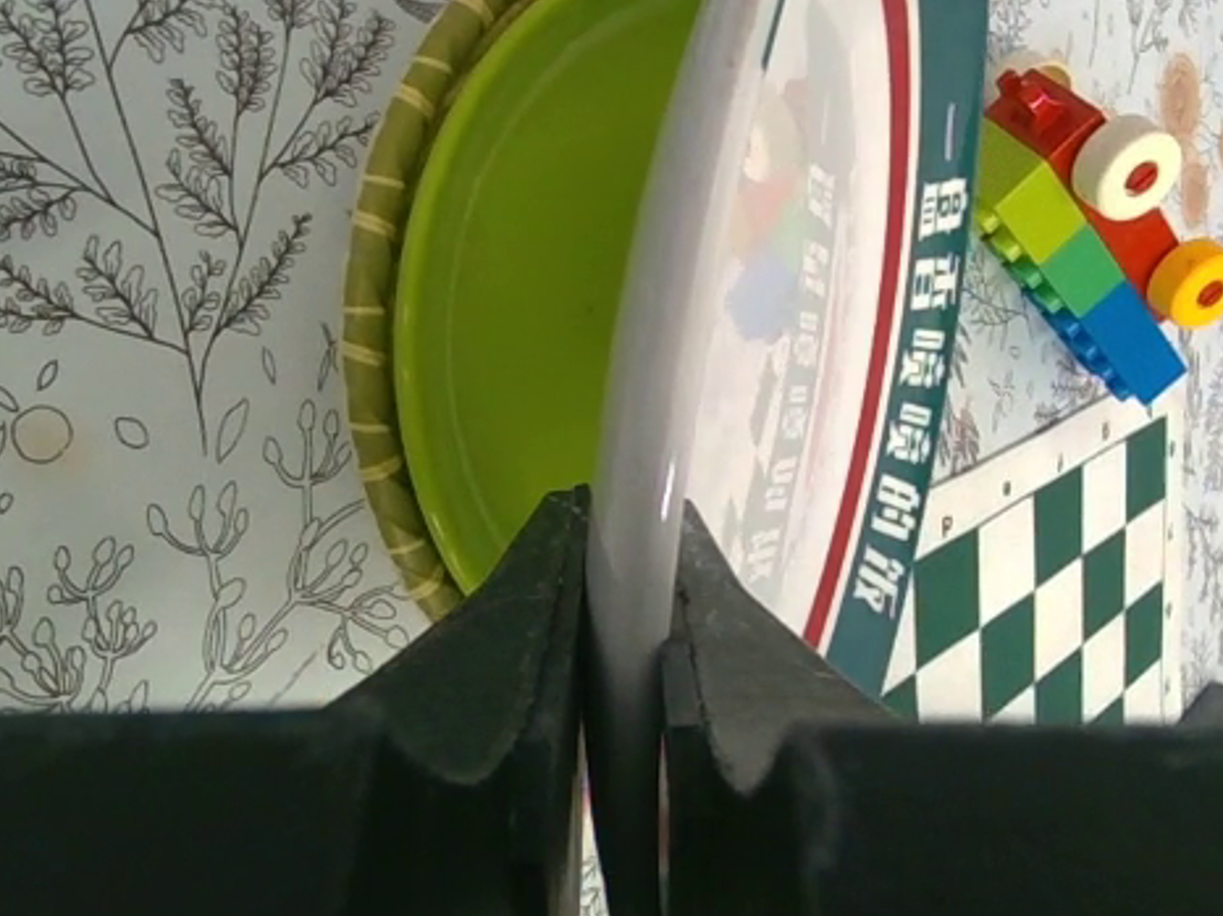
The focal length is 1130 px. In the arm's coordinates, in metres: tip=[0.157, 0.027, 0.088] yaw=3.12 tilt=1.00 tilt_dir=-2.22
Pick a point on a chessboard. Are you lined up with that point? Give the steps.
Chessboard: pixel (1037, 610)
Spot straight below the gripper: (400, 459)
Error right in the image ≈ 0.275 m
Error up in the image ≈ -0.097 m
Image right, in the arm's axes = (cos(yaw), sin(yaw)) = (cos(3.12), sin(3.12)) = (-1.000, 0.022)
Image up, in the arm's axes = (-sin(yaw), cos(yaw)) = (-0.022, -1.000)
Move = error right × image right + error up × image up = 0.275 × (-1.000, 0.022) + (-0.097) × (-0.022, -1.000) = (-0.273, 0.103) m
New position = tip + move = (0.157, 0.027) + (-0.273, 0.103) = (-0.116, 0.130) m
Distance to move = √((-0.273)² + 0.103²) = 0.292 m
Lined up (within 0.02 m)? 0.292 ≥ 0.02, so no
